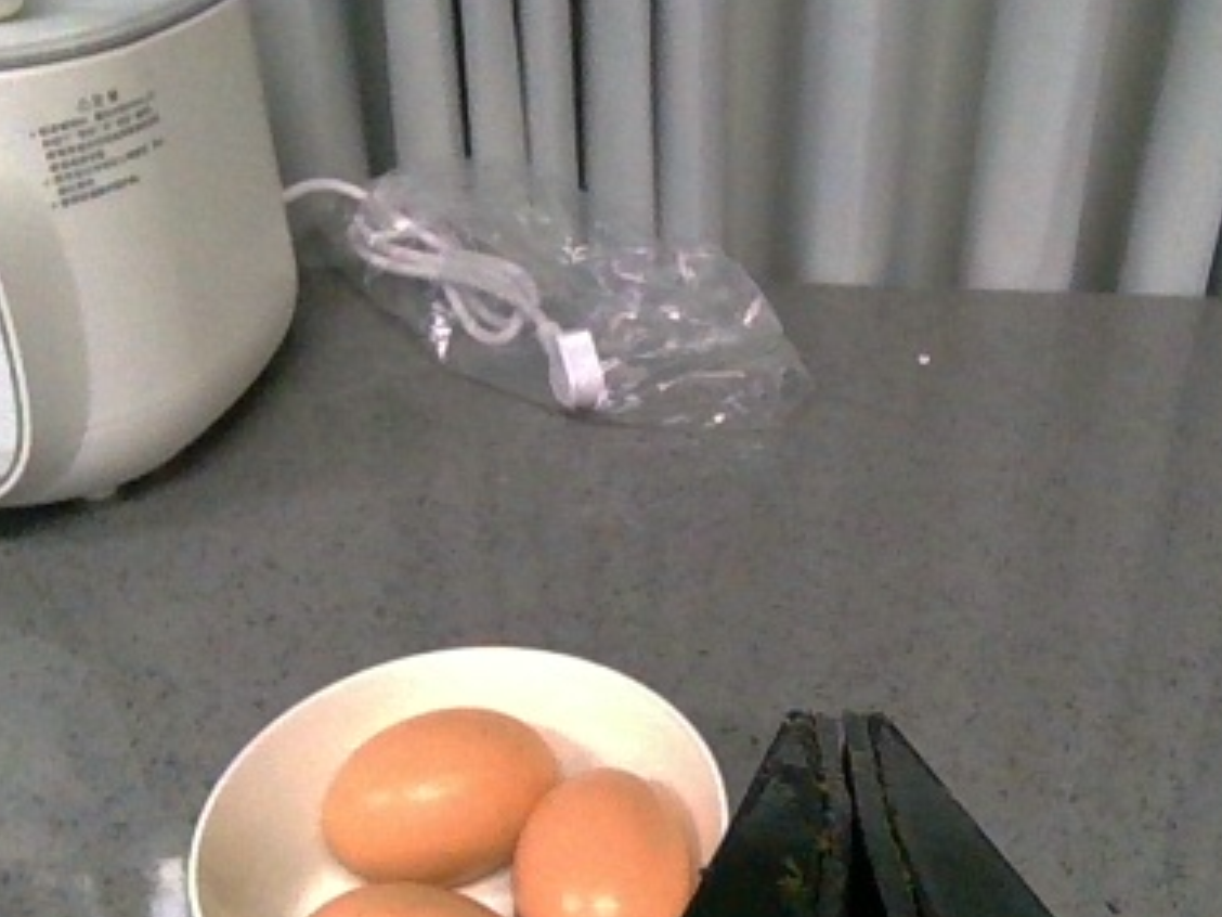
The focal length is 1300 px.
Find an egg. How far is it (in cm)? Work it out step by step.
Pixel: (427, 804)
Opposite edges: (326, 795), (544, 795)
Size in the image = 544 - 326 = 218 px
True size ≈ 5.3 cm
Depth = focal length * true size / size in the image = 1300 * 5.3 / 218 = 31.6 cm
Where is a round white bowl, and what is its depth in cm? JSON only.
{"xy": [261, 869], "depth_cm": 30.6}
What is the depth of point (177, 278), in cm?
45.8
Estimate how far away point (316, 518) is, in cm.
48.3
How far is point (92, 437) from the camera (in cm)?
44.9
